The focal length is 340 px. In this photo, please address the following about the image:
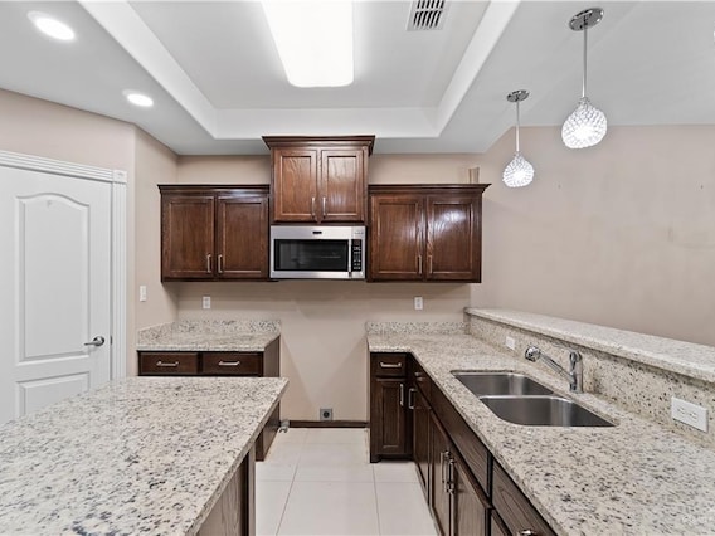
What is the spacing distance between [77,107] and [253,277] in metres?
1.68

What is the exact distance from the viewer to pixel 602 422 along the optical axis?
1.34m

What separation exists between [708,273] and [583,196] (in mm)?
1266

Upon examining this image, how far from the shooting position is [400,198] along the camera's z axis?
2908mm

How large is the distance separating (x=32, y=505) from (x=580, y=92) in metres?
3.48

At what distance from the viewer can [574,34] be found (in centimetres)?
166

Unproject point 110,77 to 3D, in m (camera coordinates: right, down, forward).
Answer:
(-1.44, -1.11, 1.96)

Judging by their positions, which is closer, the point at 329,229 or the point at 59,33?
the point at 59,33

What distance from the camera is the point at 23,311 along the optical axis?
2.13m

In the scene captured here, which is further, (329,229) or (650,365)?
(329,229)

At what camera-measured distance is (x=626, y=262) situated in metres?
3.16

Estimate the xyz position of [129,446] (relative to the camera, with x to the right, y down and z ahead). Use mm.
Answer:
(-619, 481, 914)

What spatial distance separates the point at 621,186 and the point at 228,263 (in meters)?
3.58

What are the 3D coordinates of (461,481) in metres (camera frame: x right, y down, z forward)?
(0.43, 0.88, 1.42)

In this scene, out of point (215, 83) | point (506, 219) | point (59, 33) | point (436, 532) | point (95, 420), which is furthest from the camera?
point (506, 219)

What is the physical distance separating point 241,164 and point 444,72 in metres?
1.99

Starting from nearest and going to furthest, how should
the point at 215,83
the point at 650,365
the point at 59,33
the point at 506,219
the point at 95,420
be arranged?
1. the point at 95,420
2. the point at 650,365
3. the point at 59,33
4. the point at 215,83
5. the point at 506,219

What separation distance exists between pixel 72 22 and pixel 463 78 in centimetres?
207

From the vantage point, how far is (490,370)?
6.40 feet

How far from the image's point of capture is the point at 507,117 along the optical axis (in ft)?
8.35

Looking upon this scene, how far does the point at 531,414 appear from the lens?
167 centimetres

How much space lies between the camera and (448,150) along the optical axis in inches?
125

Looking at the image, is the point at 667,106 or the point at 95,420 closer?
the point at 95,420
